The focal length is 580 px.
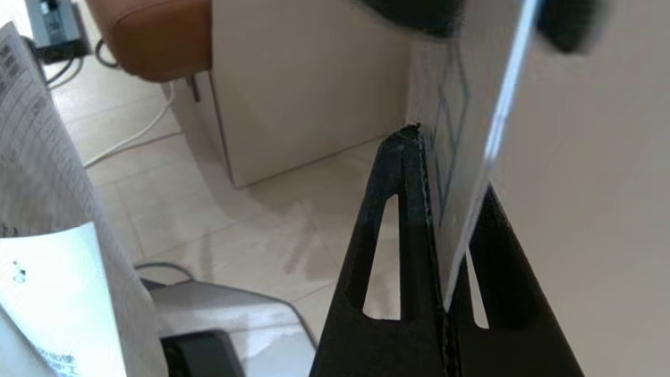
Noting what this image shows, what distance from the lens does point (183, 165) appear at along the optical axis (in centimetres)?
118.2

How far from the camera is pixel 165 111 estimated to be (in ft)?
4.148

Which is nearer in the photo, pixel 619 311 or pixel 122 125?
pixel 619 311

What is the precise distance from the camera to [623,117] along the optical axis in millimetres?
505

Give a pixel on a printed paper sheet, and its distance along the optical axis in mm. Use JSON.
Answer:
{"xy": [26, 212], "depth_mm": 287}

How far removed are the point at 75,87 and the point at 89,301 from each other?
1206 mm

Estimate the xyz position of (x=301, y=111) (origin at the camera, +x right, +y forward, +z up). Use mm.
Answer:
(-65, 1107, 149)

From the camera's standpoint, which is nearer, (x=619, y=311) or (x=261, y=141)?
(x=619, y=311)

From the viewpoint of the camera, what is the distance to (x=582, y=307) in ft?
2.326

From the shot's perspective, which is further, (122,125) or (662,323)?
(122,125)

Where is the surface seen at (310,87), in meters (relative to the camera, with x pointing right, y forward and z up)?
(-0.045, 1.079, 0.189)

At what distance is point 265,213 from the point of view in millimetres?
1119

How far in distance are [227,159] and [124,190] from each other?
0.222 m

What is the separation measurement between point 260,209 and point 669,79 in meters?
0.802

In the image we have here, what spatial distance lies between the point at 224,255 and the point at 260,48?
14.80 inches

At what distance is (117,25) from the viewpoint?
820 mm

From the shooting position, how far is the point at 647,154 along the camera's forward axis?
506 mm

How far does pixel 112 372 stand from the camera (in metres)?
0.247
